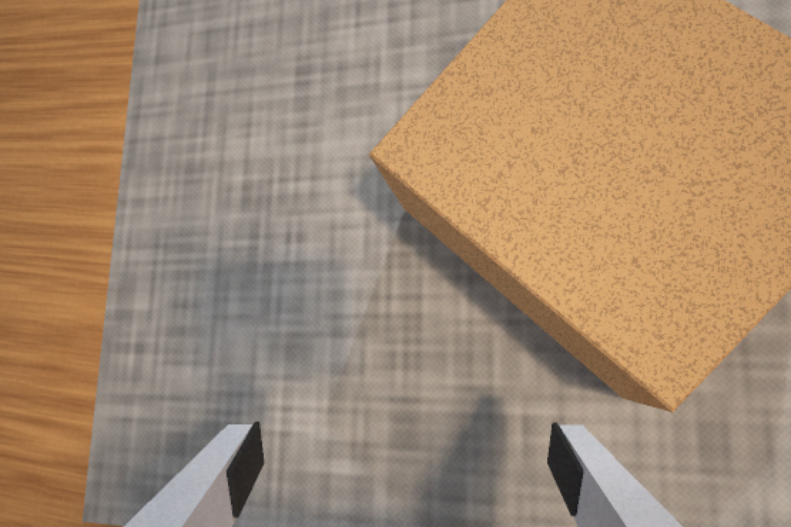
How far apart are the jaw tips and the box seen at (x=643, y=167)?
97 mm
